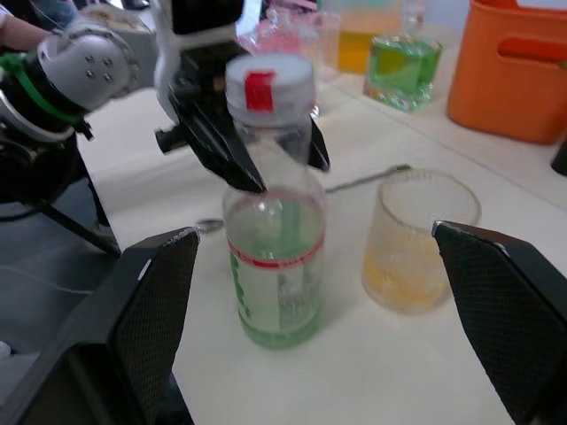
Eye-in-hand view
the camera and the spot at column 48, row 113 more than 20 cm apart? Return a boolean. True
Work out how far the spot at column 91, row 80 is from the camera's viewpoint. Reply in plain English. 24.8 cm.
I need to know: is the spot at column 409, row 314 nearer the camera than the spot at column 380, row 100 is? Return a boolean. True
